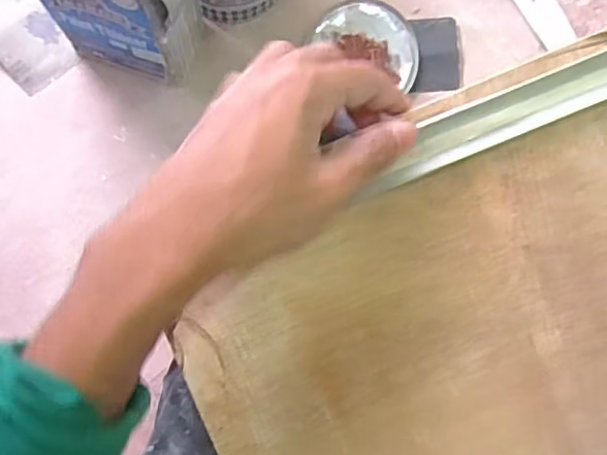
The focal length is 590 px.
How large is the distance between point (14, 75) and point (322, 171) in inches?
26.09

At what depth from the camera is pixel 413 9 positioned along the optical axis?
0.824 metres

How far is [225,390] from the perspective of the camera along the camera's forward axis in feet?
1.067

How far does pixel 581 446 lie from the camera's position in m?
0.326

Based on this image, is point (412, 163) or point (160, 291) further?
point (412, 163)

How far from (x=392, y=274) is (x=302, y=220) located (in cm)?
8.8

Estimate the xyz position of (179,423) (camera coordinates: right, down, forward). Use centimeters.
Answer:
(-7.6, 12.2, 35.0)

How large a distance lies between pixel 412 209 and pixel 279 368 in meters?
0.116

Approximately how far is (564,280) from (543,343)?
0.037m

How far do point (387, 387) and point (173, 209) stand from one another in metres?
0.164

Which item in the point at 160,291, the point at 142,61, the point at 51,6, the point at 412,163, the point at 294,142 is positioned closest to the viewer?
the point at 160,291

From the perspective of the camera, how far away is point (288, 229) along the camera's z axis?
0.259 metres

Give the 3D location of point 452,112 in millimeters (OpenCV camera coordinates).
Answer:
(79, -58, 321)

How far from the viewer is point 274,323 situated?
1.070 feet

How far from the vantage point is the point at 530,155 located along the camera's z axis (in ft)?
1.061

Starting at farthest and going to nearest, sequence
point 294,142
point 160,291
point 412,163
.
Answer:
point 412,163 → point 294,142 → point 160,291

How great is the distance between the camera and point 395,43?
797 mm

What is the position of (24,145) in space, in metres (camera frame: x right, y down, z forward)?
(-0.354, -0.099, 0.770)

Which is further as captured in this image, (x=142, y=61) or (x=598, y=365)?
(x=142, y=61)

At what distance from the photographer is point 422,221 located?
0.326 m

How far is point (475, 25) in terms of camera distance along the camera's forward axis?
82.4 centimetres

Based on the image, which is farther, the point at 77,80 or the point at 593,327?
the point at 77,80

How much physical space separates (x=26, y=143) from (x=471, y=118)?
0.631 meters
